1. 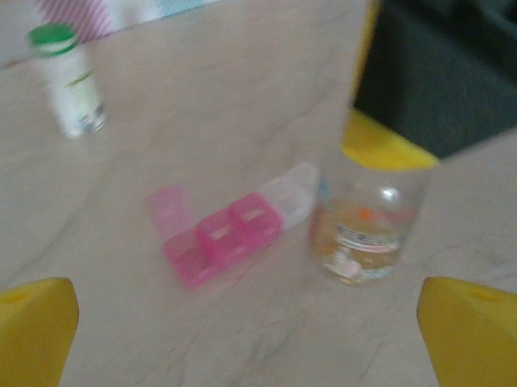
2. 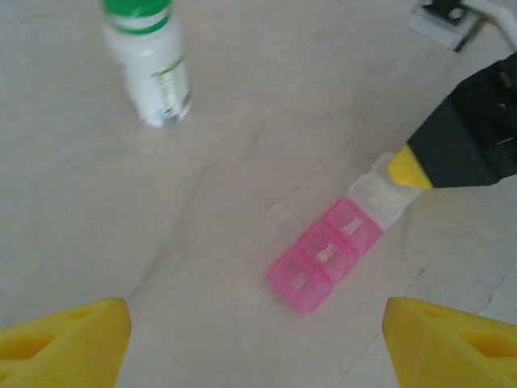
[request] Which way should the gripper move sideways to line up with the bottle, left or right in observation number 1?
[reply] left
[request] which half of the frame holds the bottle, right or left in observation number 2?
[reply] left
